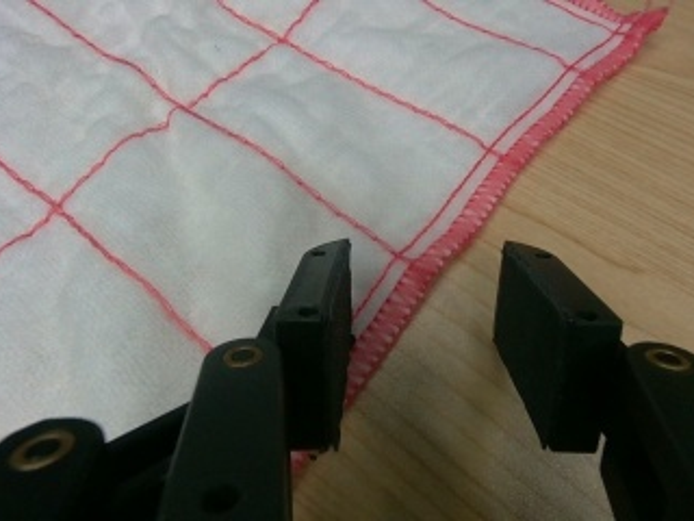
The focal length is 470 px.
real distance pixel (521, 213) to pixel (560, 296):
63 mm
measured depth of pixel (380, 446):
99 mm
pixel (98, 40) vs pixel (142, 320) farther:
Pixel (98, 40)
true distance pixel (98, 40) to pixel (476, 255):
144 mm
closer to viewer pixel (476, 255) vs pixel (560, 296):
Pixel (560, 296)
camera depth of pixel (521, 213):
128 mm
